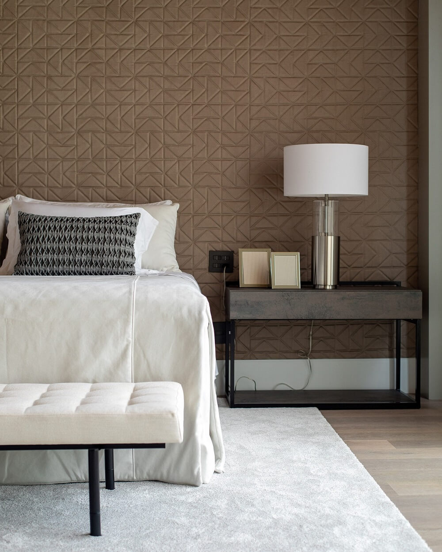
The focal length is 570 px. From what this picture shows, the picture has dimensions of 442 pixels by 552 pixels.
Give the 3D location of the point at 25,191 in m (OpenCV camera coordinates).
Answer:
(-1.20, -0.52, 3.48)

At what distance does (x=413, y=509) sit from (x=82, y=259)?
1.77m

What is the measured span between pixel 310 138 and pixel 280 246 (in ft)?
2.28

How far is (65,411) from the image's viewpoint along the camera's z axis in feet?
5.16

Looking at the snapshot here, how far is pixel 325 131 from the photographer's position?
11.6 ft

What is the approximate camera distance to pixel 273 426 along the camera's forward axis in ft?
9.10

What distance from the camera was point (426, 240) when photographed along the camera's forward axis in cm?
344

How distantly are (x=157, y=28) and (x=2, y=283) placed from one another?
6.90ft

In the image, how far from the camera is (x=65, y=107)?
3463 mm

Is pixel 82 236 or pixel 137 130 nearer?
pixel 82 236

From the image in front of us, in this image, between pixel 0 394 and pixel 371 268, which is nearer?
pixel 0 394

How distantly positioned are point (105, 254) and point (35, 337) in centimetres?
86

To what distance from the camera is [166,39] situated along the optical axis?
3461 millimetres

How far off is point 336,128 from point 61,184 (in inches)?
68.2

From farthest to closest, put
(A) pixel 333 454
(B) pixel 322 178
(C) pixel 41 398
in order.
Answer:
(B) pixel 322 178 → (A) pixel 333 454 → (C) pixel 41 398

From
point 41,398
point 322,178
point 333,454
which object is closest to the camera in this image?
point 41,398

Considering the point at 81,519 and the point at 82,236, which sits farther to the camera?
the point at 82,236

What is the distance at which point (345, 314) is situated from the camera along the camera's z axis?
3070 millimetres

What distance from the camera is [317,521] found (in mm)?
1755

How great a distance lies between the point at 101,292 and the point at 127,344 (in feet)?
0.69

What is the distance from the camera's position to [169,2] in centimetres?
345

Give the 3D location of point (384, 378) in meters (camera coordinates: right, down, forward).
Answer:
(1.03, 0.64, 3.56)

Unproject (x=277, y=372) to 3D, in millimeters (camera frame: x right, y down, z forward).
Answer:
(351, 604, 3537)
